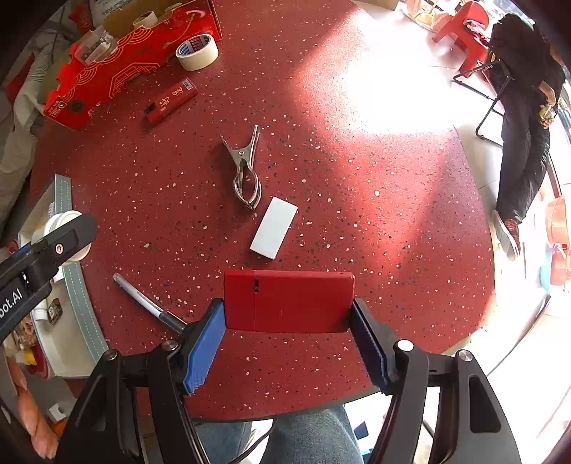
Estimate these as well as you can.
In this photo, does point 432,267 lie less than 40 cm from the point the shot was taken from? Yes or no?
Yes.

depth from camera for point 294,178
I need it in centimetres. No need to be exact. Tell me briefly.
Maybe 22 cm.

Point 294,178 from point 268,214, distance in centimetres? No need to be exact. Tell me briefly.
Estimated: 5 cm.

